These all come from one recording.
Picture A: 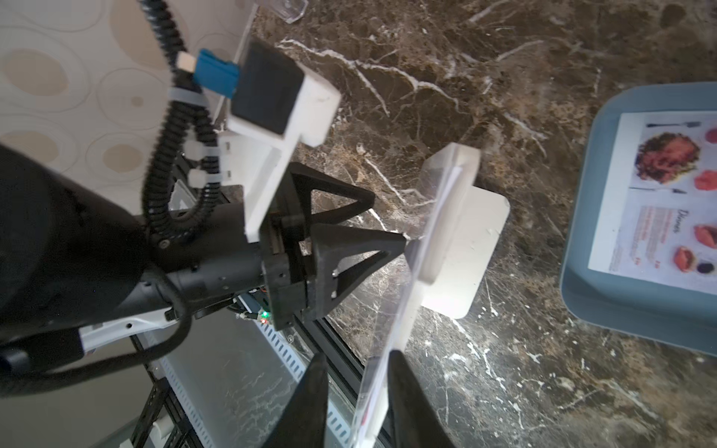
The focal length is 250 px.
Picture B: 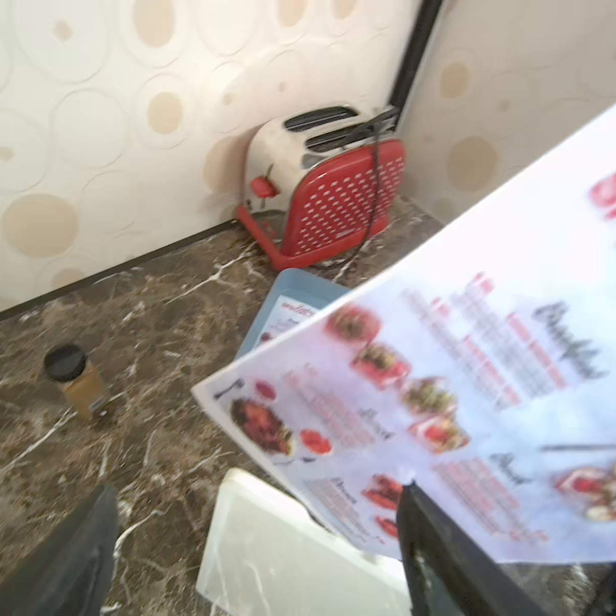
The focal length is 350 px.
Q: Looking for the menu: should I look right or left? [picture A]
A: right
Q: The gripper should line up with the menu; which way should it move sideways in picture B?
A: right
